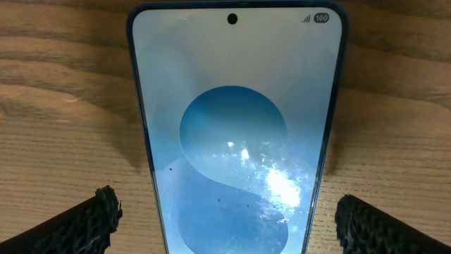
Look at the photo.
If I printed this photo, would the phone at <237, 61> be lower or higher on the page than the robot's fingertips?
higher
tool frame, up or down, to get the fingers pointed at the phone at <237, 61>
up
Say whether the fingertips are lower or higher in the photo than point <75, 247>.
higher
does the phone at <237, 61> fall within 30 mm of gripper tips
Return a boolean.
false
